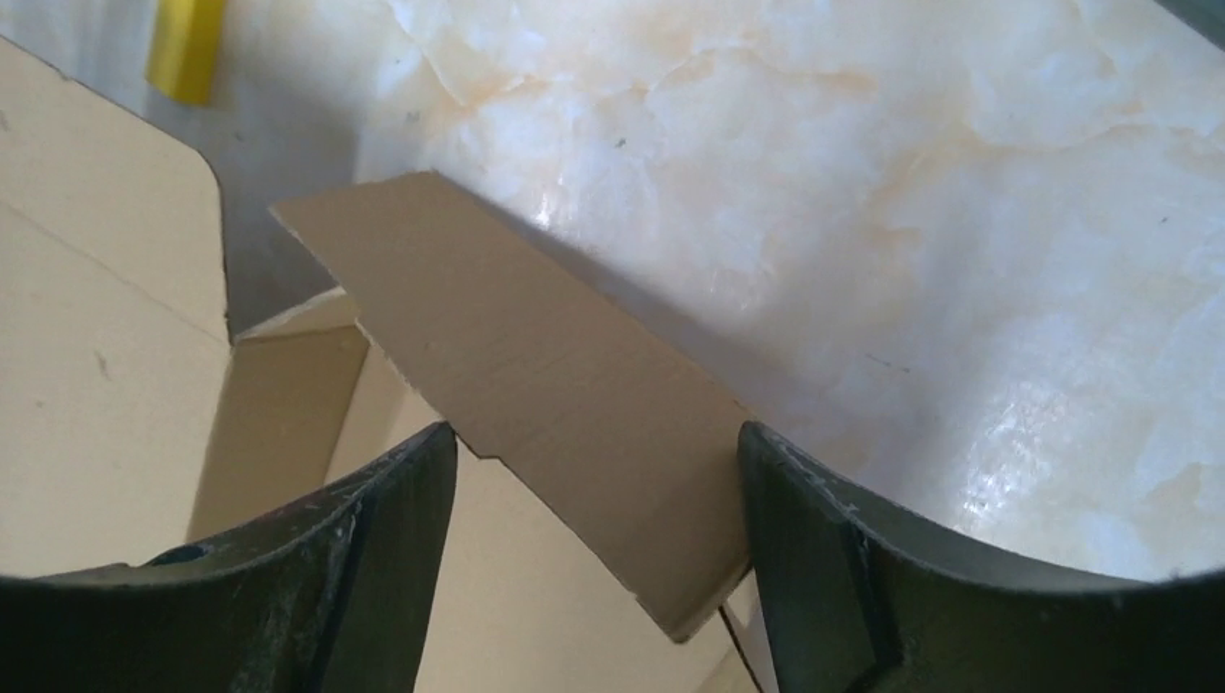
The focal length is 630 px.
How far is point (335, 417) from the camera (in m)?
0.264
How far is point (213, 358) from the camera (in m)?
0.194
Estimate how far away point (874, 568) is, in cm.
7.6
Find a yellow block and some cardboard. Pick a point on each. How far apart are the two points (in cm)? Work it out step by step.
Yellow block: at (185, 46), depth ~ 26.5 cm
Cardboard: at (572, 397), depth ~ 15.5 cm
Gap in the image plane ~ 22.5 cm
Depth gap = 26.5 - 15.5 = 11.0 cm
Total distance = sqrt(gap in the image plane**2 + depth gap**2) = sqrt(22.5**2 + 11.0**2) = 25.0 cm
